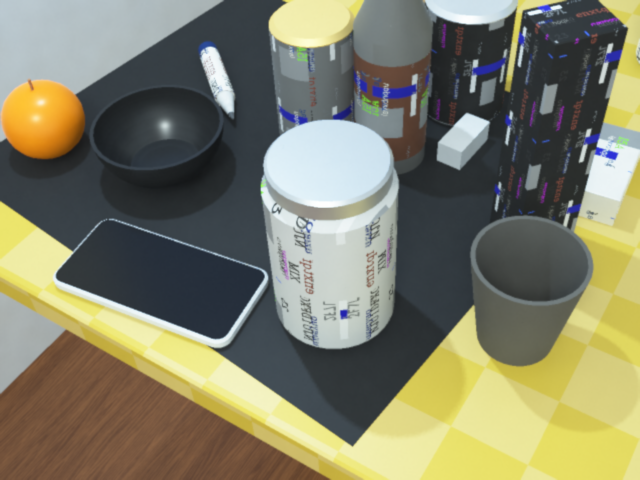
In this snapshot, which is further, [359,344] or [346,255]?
[359,344]

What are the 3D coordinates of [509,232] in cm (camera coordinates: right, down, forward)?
(12.3, -0.5, 53.2)

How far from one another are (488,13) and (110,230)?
339 mm

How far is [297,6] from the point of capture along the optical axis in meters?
0.631

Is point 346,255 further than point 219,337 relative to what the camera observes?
No

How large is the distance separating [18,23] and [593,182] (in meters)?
0.771

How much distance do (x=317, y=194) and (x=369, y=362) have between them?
144 millimetres

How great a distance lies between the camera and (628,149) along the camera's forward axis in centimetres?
64.3

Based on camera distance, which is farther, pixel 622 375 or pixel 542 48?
pixel 622 375

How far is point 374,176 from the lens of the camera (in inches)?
18.53

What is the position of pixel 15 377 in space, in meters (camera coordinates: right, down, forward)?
(-0.486, 0.219, 1.303)

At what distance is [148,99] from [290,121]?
13.4cm

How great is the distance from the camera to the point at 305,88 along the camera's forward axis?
0.629 meters

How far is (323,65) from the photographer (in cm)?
61.3

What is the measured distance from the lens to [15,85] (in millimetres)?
1083

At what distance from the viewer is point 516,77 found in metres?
0.510

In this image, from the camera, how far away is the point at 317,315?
528mm

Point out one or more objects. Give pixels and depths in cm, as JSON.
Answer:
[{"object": "can", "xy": [469, 57], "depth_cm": 65.6}, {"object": "block", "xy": [462, 141], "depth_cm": 67.1}]
